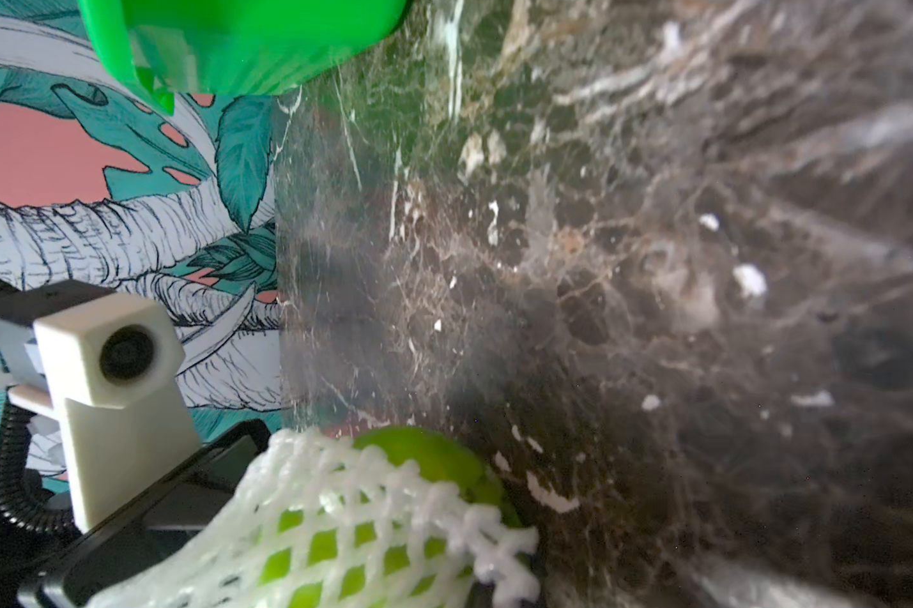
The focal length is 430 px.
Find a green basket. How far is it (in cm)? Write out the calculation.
Location: (191, 28)
Opposite edges: (91, 38), (382, 38)
Size in pixels = 382 - 91 = 291 px
Physical size ≈ 9.7 cm
Distance from the camera = focal length * physical size / size in pixels = 430 * 9.7 / 291 = 14.3 cm
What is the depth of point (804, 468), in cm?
6.7
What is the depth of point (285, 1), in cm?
15.2
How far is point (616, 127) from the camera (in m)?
0.09
